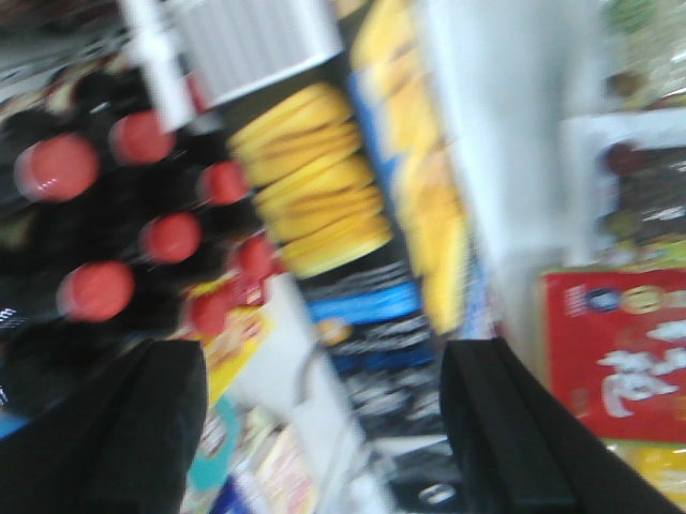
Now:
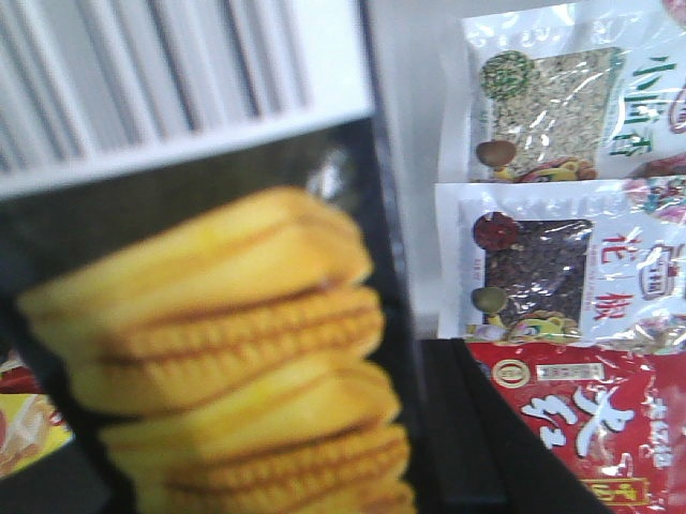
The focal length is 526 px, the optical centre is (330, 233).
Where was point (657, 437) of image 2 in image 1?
out of view
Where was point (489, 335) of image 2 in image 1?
[618, 260]
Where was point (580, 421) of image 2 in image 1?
out of view
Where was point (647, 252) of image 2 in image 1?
out of view
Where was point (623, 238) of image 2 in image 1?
out of view
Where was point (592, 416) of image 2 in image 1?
out of view
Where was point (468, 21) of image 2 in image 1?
out of view
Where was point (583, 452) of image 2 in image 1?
out of view
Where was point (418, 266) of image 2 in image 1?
[555, 199]
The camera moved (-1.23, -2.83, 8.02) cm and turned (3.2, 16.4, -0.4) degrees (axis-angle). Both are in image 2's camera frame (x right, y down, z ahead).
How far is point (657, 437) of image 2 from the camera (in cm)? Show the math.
Match in image 1: out of view, so can't triangulate
Depth ≈ 39.7 cm
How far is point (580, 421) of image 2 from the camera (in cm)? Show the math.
Match in image 1: out of view, so can't triangulate
Depth ≈ 40.4 cm
